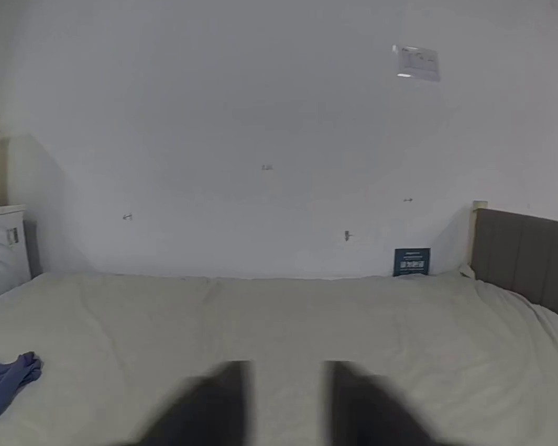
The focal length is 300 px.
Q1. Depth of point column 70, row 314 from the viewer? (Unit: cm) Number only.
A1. 74.8

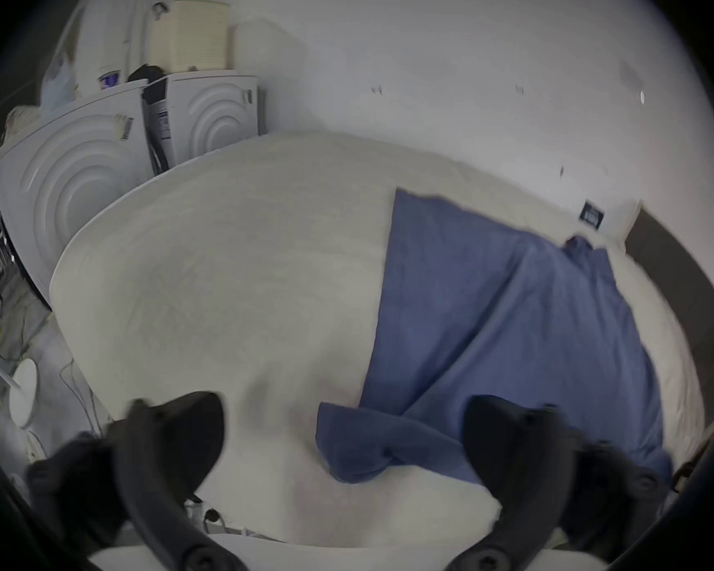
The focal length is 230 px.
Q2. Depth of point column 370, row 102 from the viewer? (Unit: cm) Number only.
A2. 87.7

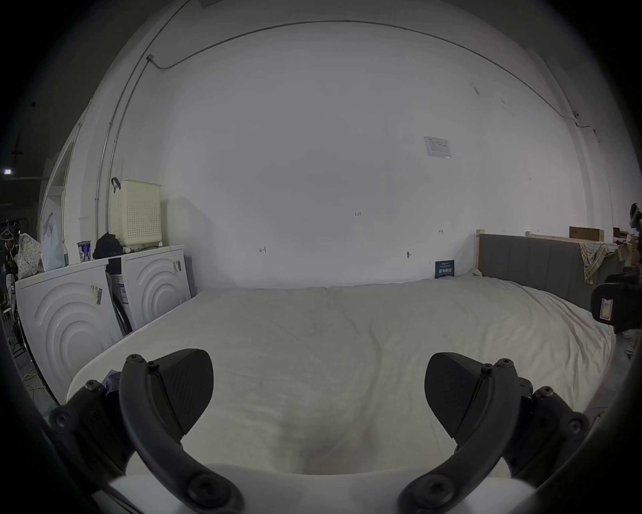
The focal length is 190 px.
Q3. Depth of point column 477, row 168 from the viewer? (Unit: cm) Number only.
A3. 108.0

